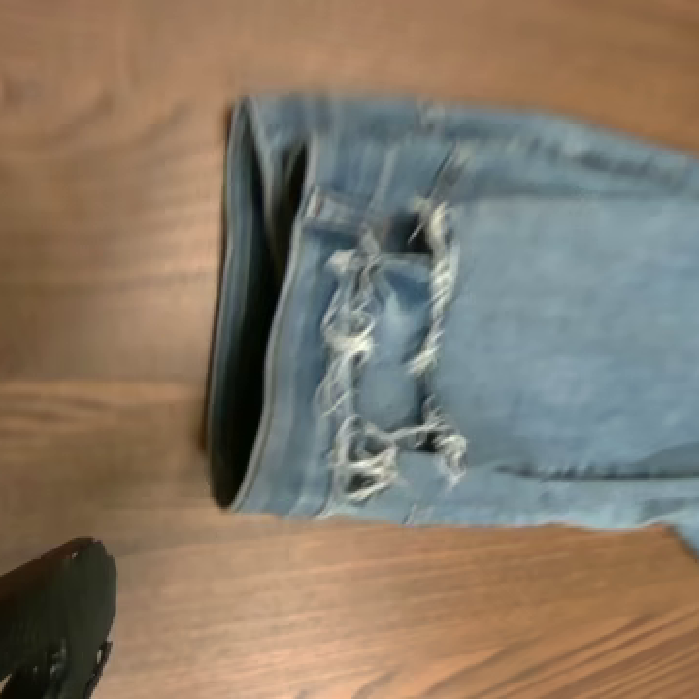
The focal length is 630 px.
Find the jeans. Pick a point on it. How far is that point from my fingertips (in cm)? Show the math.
Where the fingertips would meet: at (408, 574), depth ≈ 9.5 cm
Jeans: at (608, 332), depth ≈ 36.8 cm
Ahead = object depth - fingertip depth = 36.8 - 9.5 = 27.3 cm
Right of the fingertips ≈ 11.4 cm
Down from the fingertips ≈ -4.4 cm
Straight-line distance = sqrt(ahead^2 + right^2 + down^2) = sqrt(27.3^2 + 11.4^2 + (-4.4)^2) = 29.9 cm
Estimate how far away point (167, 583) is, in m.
0.29
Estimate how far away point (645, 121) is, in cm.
37.8
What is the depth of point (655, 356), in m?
0.39
